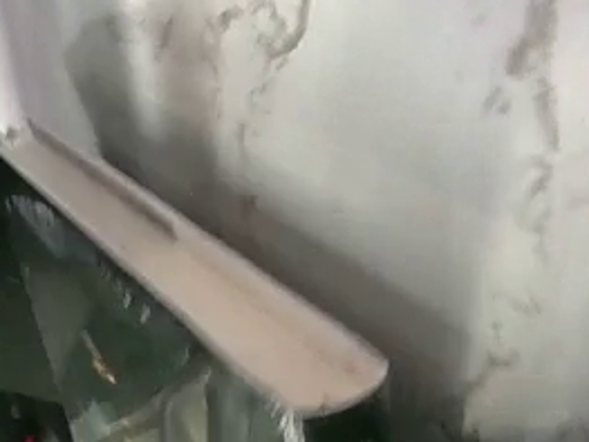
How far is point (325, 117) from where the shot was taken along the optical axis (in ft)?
0.460

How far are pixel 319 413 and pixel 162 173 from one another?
0.105 metres

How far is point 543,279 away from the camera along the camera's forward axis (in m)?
0.109

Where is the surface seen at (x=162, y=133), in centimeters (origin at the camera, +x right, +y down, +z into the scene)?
(-3.0, -2.0, 20.0)

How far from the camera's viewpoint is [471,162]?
4.52 inches

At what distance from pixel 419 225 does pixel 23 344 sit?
18.6cm

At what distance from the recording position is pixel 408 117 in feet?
0.403

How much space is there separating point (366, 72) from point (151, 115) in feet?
0.281

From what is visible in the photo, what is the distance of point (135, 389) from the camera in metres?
0.176

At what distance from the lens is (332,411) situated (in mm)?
115

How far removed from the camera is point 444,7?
11.2 cm

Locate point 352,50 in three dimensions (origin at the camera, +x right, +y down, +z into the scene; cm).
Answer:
(0.8, -2.3, 12.9)

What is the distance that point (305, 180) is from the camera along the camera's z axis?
0.151 meters

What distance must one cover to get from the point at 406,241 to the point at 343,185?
0.052ft

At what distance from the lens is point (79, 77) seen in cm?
24.0

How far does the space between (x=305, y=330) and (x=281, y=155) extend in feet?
0.118

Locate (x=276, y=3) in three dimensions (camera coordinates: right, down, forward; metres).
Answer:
(-0.003, -0.033, 0.143)

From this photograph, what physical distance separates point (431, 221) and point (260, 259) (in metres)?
0.056
